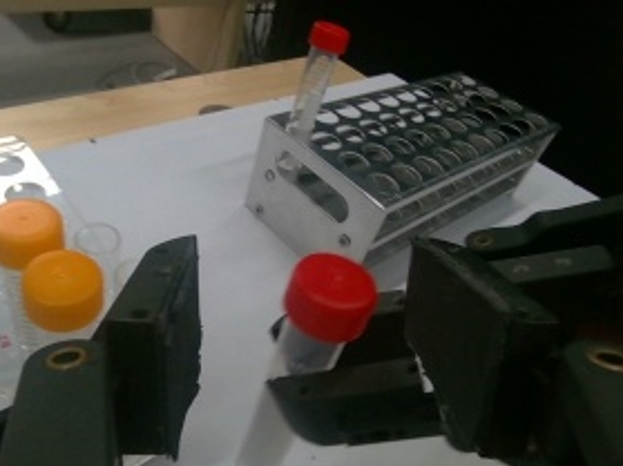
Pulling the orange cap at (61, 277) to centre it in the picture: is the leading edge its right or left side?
Right.
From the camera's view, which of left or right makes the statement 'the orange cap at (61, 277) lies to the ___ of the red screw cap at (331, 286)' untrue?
Right.
